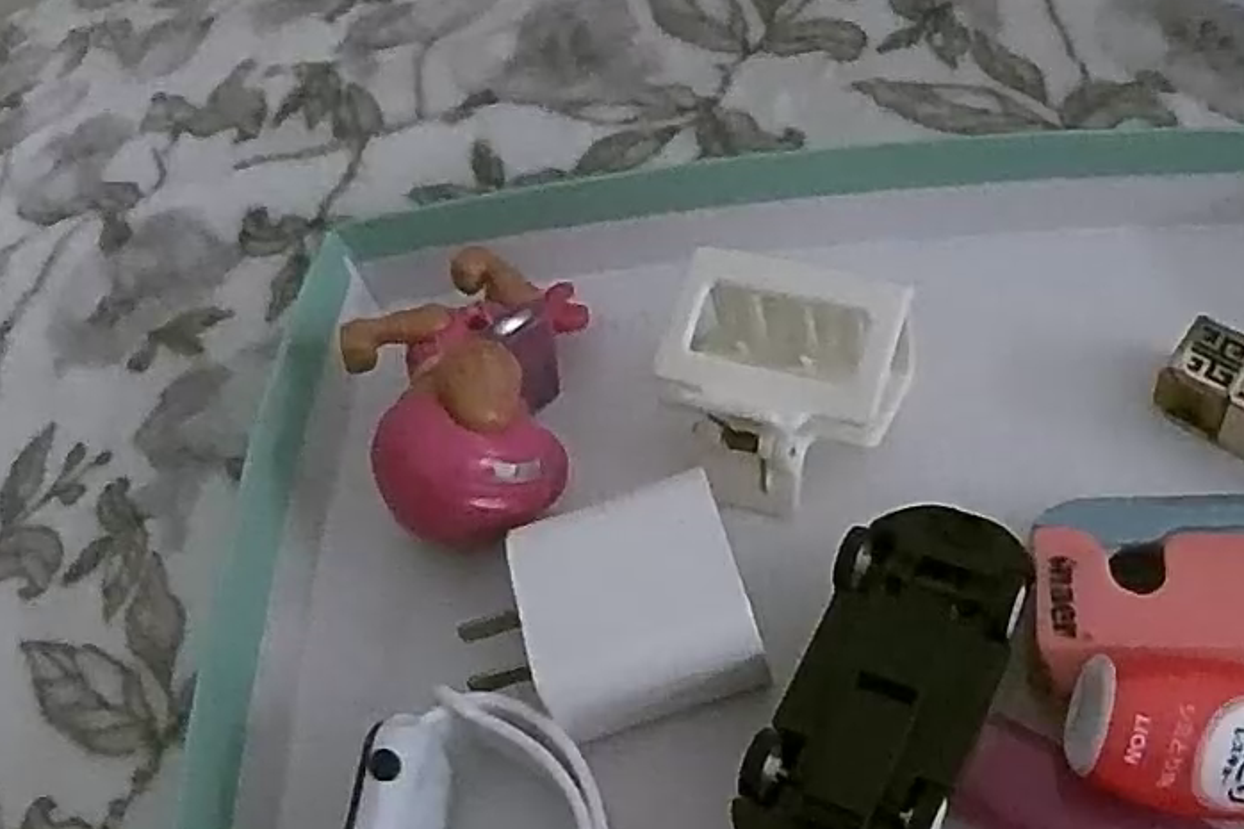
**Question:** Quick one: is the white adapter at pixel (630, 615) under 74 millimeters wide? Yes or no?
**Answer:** Yes

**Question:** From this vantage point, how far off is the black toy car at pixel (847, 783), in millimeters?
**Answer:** About 178 millimeters

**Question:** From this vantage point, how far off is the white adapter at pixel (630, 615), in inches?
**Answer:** About 7.9 inches

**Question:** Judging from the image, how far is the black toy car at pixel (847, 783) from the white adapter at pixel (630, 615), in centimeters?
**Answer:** About 5.2 centimeters

